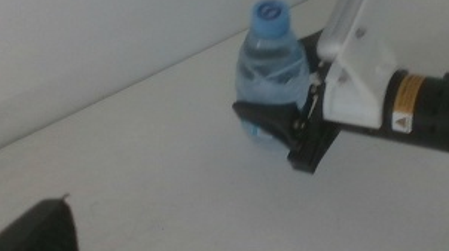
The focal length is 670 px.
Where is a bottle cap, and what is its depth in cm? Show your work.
Position in the image: (271, 9)
Opposite edges: (252, 18), (289, 18)
Apparent size = 289 - 252 = 37 px
True size ~ 3.0 cm
Distance = focal length * true size / apparent size = 670 * 3.0 / 37 = 54.3 cm
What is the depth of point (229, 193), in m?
0.637
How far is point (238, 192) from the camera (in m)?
0.637
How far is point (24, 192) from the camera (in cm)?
66.2
